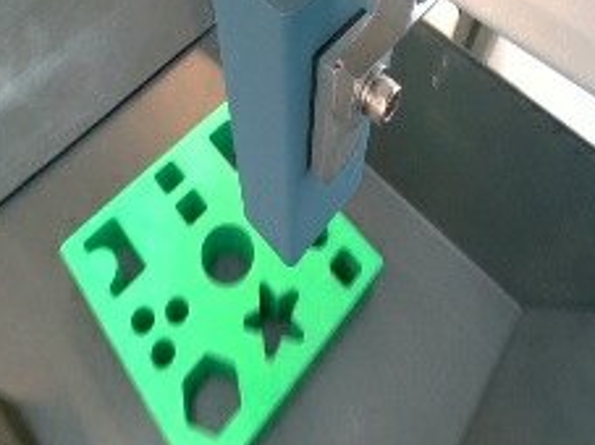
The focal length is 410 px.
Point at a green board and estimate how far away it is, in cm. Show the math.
Location: (208, 325)
Opposite edges: (113, 199), (298, 384)
Size in pixels = sqrt((298 - 113)^2 + (384 - 199)^2) = 262 px
Physical size: about 23.5 cm
Distance = focal length * physical size / size in pixels = 410 * 23.5 / 262 = 36.8 cm
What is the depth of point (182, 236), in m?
0.41
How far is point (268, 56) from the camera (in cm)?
12.5
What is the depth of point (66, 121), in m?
0.51
